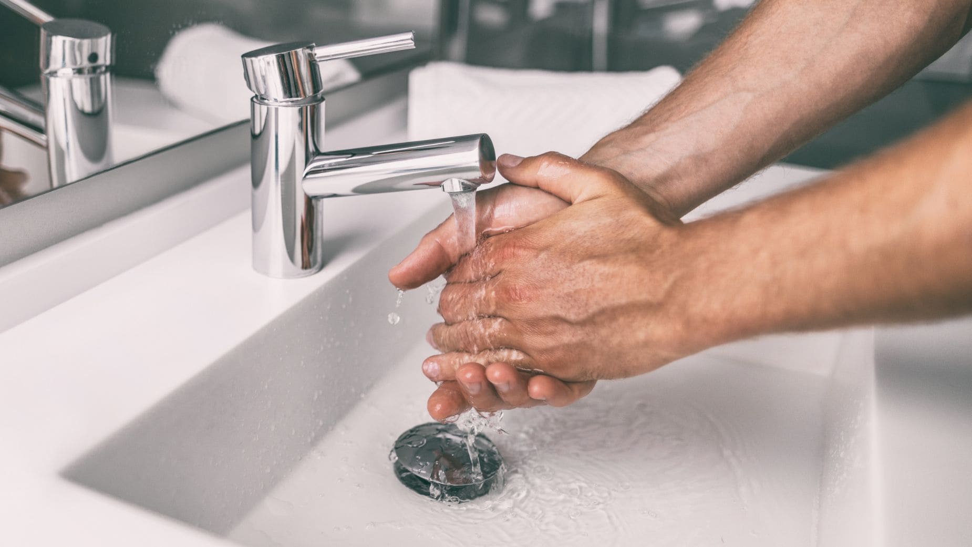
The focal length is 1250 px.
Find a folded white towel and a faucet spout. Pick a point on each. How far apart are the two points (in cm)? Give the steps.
Folded white towel: at (529, 105), depth ~ 101.6 cm
Faucet spout: at (330, 171), depth ~ 75.0 cm
Offset across the image ~ 14.9 cm
Depth offset = 101.6 - 75.0 = 26.6 cm
Total distance = sqrt(offset across the image**2 + depth offset**2) = sqrt(14.9**2 + 26.6**2) = 30.5 cm
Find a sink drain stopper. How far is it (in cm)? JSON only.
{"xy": [445, 463], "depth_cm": 76.4}
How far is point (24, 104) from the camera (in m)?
0.723
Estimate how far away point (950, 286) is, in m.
0.554
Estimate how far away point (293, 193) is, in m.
0.765
